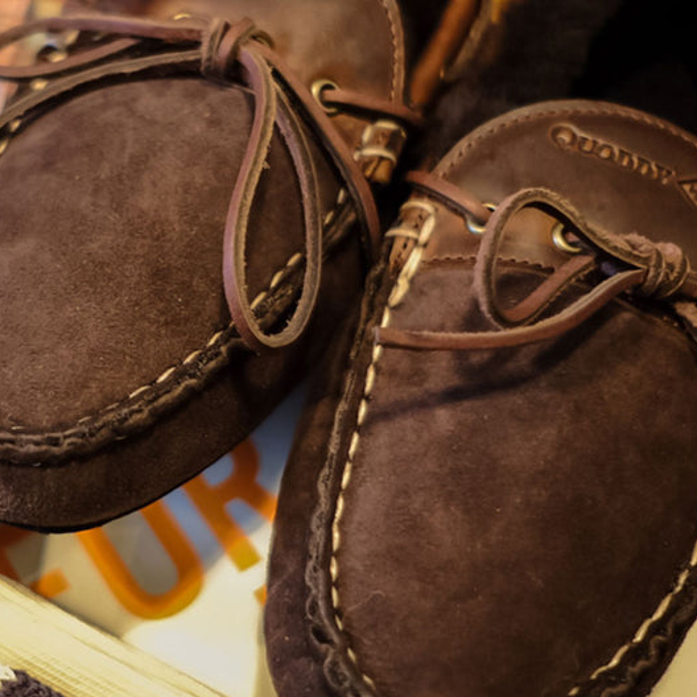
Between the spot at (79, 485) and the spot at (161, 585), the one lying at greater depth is the spot at (161, 585).
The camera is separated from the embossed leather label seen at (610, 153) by 12 in.
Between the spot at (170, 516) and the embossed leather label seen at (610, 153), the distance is 6 in.
